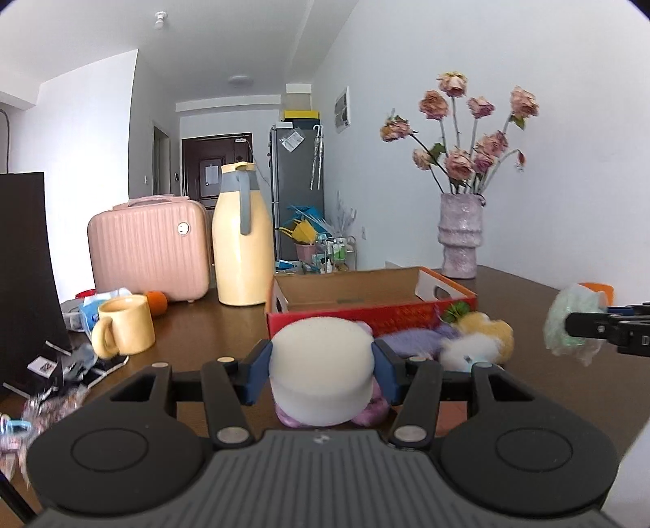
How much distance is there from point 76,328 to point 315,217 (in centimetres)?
250.1

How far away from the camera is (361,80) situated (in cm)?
188.2

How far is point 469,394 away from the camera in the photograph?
85 mm

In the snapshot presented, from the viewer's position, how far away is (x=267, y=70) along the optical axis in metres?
3.158

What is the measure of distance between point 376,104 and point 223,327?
174.0cm

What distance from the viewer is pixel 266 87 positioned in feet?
12.352

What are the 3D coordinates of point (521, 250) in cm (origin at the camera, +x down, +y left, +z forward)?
(-6.5, -61.8, 79.8)

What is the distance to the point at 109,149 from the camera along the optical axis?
7.209 ft

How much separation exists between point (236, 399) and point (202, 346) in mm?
434

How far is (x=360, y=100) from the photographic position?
1.975m

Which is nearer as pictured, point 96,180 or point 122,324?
point 122,324

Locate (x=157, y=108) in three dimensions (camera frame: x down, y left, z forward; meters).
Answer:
(-2.033, 2.070, 2.974)

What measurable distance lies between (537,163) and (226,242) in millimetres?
864

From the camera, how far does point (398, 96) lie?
1425mm

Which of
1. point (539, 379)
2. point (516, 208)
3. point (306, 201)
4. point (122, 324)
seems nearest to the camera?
point (539, 379)

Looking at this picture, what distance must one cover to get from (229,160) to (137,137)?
2139 mm

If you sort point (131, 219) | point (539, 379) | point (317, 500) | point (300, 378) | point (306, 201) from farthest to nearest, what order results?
point (306, 201)
point (131, 219)
point (539, 379)
point (300, 378)
point (317, 500)

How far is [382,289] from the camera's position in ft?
2.164

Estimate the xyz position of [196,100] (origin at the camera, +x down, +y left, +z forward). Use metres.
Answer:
(-2.667, 1.973, 3.894)

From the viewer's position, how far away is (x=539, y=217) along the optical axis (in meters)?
0.711

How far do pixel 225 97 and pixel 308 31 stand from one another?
7.619ft

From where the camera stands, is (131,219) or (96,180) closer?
(131,219)
